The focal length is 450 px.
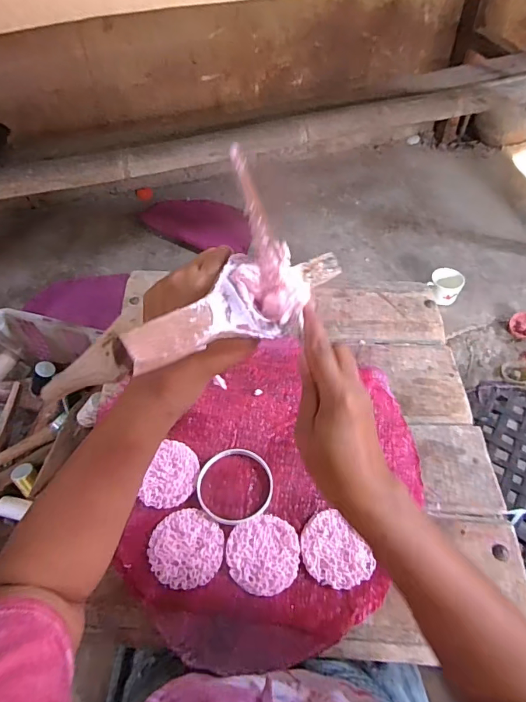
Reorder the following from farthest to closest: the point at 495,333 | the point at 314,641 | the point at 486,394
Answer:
the point at 495,333, the point at 486,394, the point at 314,641

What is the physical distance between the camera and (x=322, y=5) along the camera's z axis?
3.994ft

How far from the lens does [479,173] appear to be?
4.943ft

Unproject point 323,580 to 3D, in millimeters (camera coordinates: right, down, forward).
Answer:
(64, 243, 477)

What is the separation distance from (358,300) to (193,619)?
0.498 metres

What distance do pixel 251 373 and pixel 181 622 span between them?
0.992ft

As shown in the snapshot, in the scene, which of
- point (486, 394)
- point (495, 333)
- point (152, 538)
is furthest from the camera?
point (495, 333)

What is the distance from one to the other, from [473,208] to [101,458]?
1431 mm

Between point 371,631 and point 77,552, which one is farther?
point 371,631

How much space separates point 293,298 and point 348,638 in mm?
361

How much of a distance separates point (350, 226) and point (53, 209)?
2.885 feet

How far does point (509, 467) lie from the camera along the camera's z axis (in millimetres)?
889

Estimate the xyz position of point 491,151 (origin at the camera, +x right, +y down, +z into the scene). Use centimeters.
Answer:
(80.0, -70.0, 156.2)

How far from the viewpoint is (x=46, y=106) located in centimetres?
122.9

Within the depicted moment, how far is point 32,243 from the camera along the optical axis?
1.285 meters

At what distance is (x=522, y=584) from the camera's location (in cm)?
48.7

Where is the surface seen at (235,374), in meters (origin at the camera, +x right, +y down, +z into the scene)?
(-0.039, 0.033, 0.620)

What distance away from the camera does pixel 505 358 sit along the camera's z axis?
1.053 m

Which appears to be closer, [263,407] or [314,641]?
[314,641]

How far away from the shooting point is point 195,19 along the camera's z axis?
115.0 cm

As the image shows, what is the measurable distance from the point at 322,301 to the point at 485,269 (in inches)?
29.73

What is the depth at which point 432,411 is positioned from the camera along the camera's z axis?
613 millimetres

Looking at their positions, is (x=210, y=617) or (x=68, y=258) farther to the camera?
(x=68, y=258)
